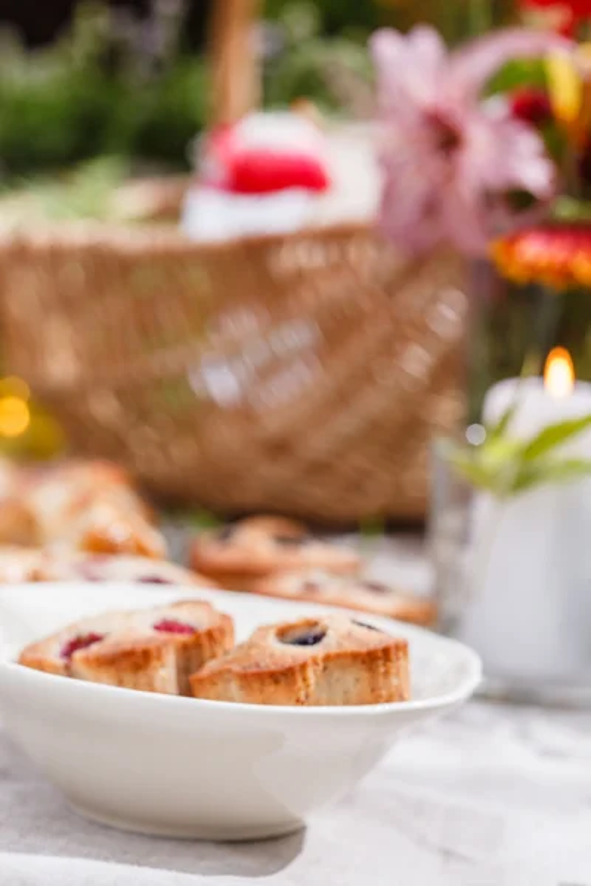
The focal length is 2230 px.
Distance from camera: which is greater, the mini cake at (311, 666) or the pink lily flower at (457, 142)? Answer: the pink lily flower
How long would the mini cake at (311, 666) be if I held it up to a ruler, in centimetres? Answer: 7.4 cm
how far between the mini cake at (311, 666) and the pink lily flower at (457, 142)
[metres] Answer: 0.365 m
